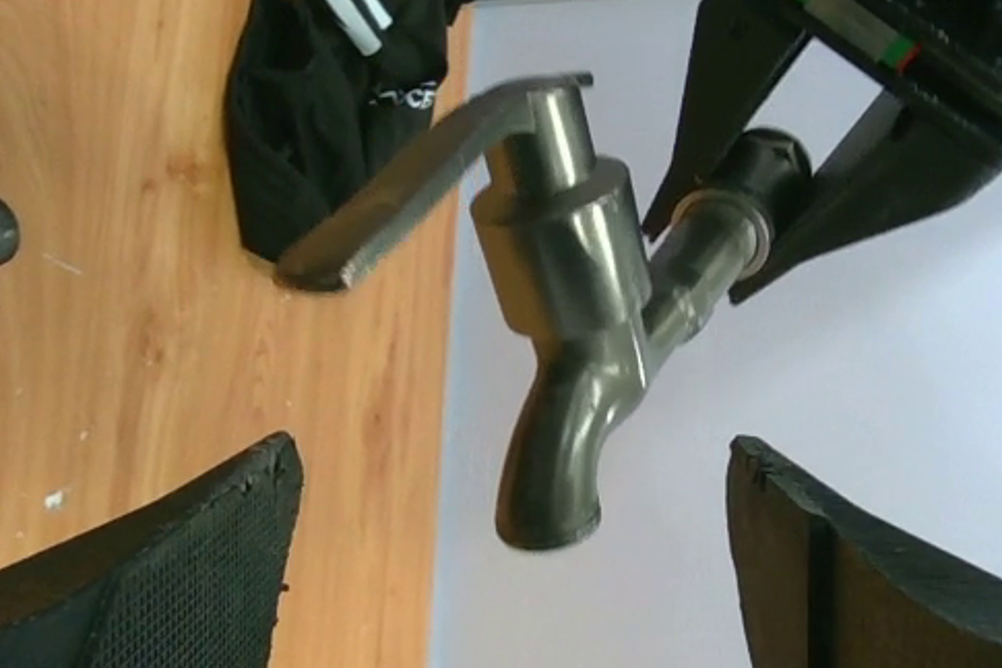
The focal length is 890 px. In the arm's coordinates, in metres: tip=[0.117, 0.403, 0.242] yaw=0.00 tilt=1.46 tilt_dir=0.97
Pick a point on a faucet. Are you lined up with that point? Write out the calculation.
Faucet: at (610, 305)
Going straight down, the gripper lands: left of the picture
Error right in the picture ≈ 0.012 m
Error up in the picture ≈ 0.026 m
Picture right, in the arm's axes = (cos(yaw), sin(yaw)) = (cos(0.00), sin(0.00)) = (1.000, 0.000)
Picture up, in the arm's axes = (-sin(yaw), cos(yaw)) = (0.000, 1.000)
Move = error right × picture right + error up × picture up = 0.012 × (1.000, 0.000) + 0.026 × (0.000, 1.000) = (0.012, 0.026) m
Target = tip + move = (0.117, 0.403) + (0.012, 0.026) = (0.129, 0.429) m
Length of the move = √(0.012² + 0.026²) = 0.029 m
Lined up (within 0.02 m)? 0.029 ≥ 0.02, so no
